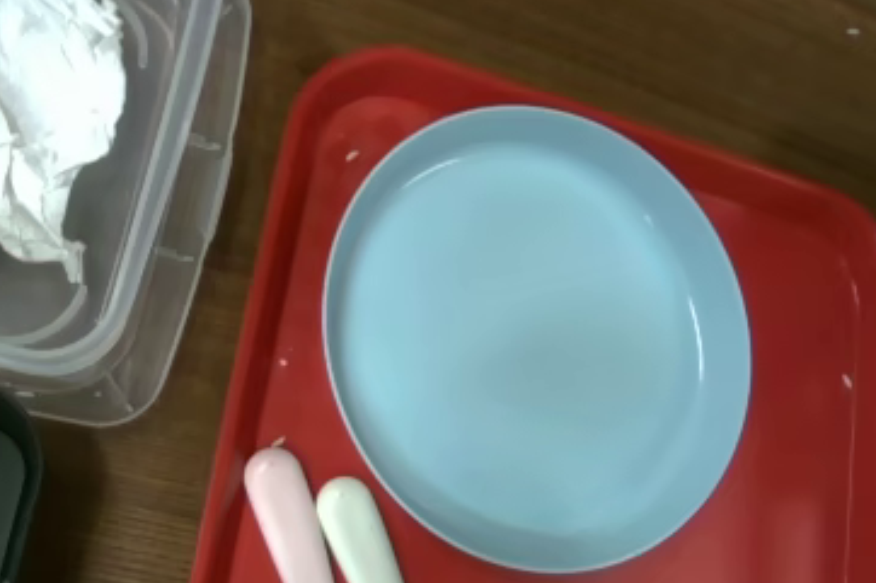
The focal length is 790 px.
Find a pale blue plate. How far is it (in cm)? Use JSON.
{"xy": [538, 337], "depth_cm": 32.4}
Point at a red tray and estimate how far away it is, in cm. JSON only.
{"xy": [780, 564], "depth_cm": 33.7}
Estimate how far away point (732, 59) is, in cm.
38.2
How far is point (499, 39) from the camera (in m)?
0.350
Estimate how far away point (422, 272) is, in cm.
31.6
